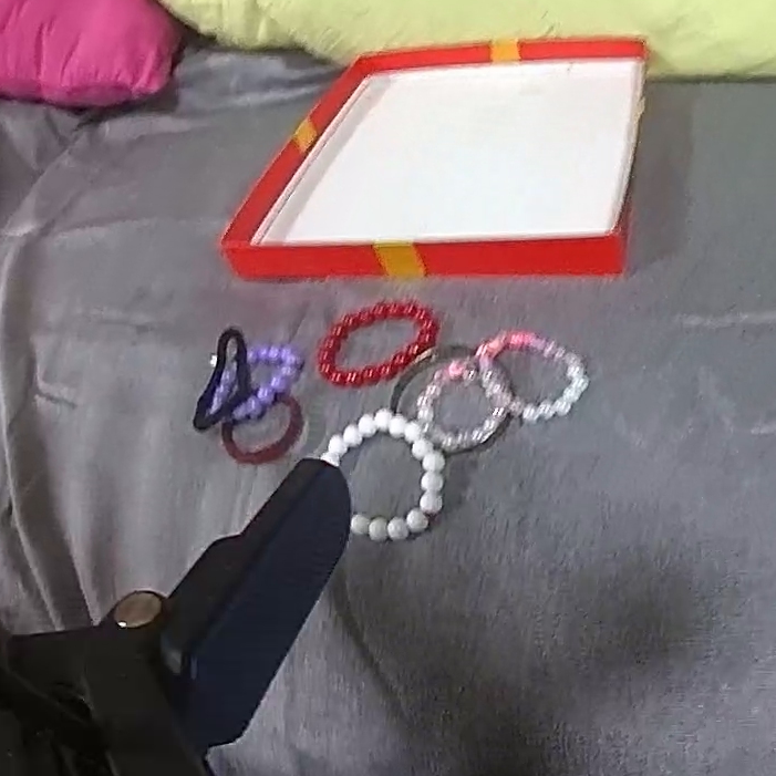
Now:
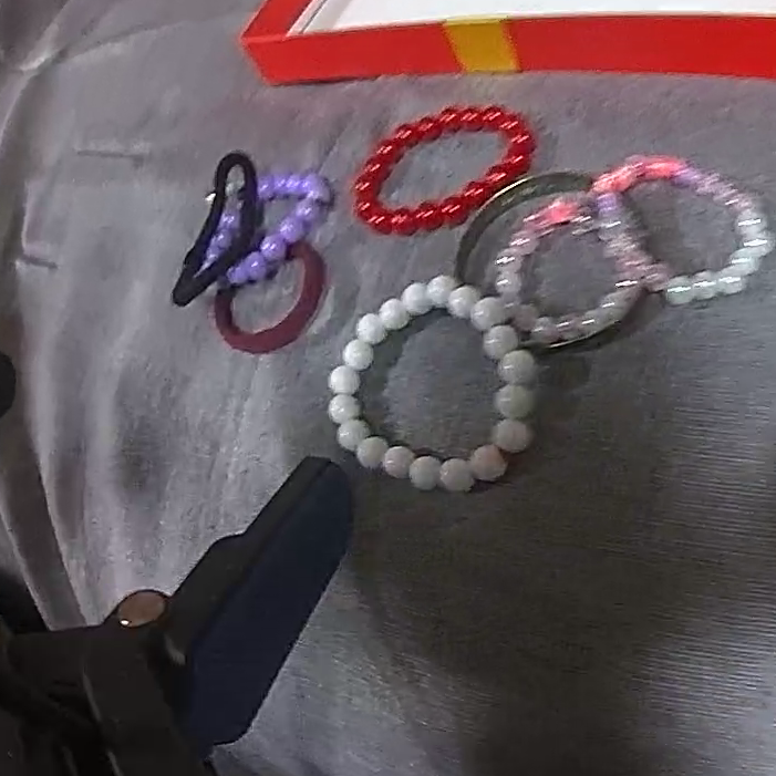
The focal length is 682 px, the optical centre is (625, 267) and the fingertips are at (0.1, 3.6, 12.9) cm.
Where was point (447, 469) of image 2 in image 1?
[392, 526]
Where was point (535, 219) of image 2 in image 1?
[440, 375]
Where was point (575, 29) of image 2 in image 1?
[462, 249]
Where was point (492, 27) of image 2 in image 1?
[406, 246]
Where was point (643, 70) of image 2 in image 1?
[509, 273]
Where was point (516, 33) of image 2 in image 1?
[422, 251]
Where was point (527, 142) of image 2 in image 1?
[432, 326]
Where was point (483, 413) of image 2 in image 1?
[413, 491]
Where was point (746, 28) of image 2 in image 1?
[578, 243]
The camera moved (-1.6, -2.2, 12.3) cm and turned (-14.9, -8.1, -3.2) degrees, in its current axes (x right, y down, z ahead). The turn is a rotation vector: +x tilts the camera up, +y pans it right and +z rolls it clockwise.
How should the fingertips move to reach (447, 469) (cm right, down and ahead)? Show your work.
In image 1: (392, 526)
Lens distortion: too large to triangulate
Depth ≈ 17.6 cm
Right of the camera ≈ -4.8 cm
Down from the camera ≈ 5.5 cm
Offset = (right, down, depth) - fingertips = (-4.8, 5.5, 17.6) - (0.1, 3.6, 12.9) = (-4.9, 1.9, 4.7) cm
Is that point where the fingertips would close? no
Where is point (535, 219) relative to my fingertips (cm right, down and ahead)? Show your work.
In image 1: (440, 375)
Lens distortion: too large to triangulate
Depth ≈ 21.7 cm
Right of the camera = (x - centre x) · depth / focal length = (535 - 625) · 21.7 / 682 = -2.9 cm
Down from the camera = (y - centre y) · depth / focal length = (219 - 267) · 21.7 / 682 = -1.5 cm
Offset = (right, down, depth) - fingertips = (-2.9, -1.5, 21.7) - (0.1, 3.6, 12.9) = (-3.0, -5.1, 8.8) cm
Is that point where the fingertips would close? no
